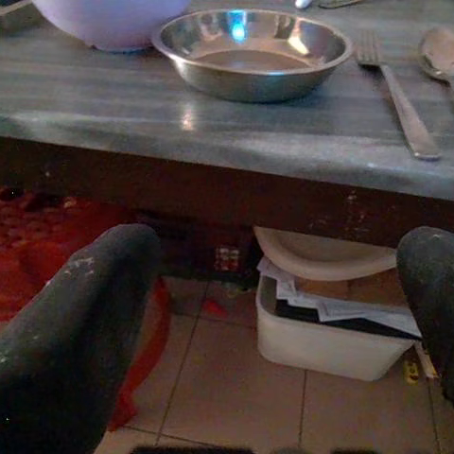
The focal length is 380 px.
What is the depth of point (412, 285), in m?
0.09
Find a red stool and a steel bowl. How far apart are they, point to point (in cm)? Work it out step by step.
Red stool: at (12, 236), depth ≈ 48.2 cm
Steel bowl: at (248, 56), depth ≈ 30.7 cm
Difference in the image plane ≈ 34.3 cm
Depth difference = 48.2 − 30.7 = 17.5 cm
Distance = √(difference in the image plane² + depth difference²) = √(34.3² + 17.5²) = 38.5 cm
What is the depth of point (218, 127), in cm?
23.5
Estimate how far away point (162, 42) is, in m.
0.26
